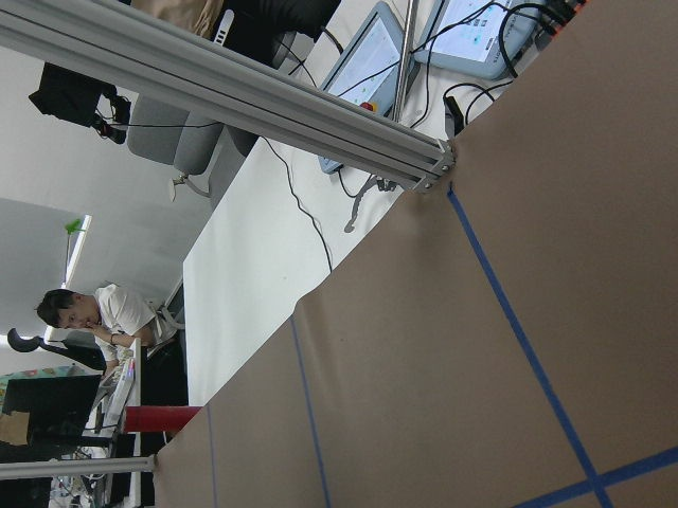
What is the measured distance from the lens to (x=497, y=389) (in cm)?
50.8

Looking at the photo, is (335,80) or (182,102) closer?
(182,102)

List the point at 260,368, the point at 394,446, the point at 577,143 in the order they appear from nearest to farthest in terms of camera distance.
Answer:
1. the point at 577,143
2. the point at 394,446
3. the point at 260,368

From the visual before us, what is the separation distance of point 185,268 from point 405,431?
1326 millimetres

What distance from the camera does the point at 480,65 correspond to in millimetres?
706

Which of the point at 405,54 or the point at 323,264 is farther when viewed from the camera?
the point at 323,264

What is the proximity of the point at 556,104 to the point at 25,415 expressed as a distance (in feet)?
6.987

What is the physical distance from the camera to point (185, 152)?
8.478 feet

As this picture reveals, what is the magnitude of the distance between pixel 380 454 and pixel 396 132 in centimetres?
40.5

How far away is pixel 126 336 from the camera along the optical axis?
2.440 metres

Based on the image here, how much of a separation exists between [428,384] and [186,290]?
128.7 centimetres

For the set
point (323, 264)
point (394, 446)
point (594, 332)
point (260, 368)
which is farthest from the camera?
point (323, 264)

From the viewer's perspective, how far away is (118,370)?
2.212 metres

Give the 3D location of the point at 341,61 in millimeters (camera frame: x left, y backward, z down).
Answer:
(-3, -1030, -401)

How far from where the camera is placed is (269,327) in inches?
45.92

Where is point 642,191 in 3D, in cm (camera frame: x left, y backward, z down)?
(-26.2, -42.4, -5.3)

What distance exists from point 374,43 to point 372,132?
48.7 cm

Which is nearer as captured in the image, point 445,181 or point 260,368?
point 445,181

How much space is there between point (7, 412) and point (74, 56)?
76.25 inches

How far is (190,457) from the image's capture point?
115.8 cm

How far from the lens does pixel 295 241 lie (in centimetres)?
113.7

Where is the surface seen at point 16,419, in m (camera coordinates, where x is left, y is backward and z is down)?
(1.235, -1.860, 0.639)

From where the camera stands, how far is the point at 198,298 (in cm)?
159.8
